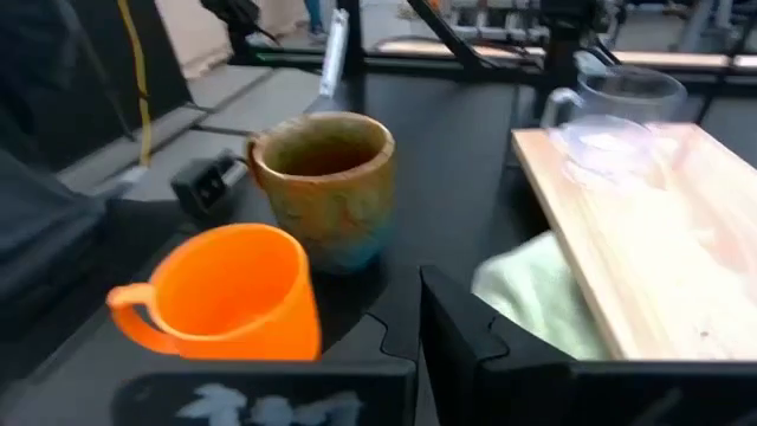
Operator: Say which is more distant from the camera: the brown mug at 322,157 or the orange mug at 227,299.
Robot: The brown mug.
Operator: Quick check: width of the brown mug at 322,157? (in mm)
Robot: ~92 mm.
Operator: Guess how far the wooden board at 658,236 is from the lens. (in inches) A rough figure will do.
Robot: ~11 in.
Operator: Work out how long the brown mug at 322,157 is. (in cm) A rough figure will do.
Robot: ~13 cm.
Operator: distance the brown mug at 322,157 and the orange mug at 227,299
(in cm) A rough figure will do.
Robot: ~14 cm.
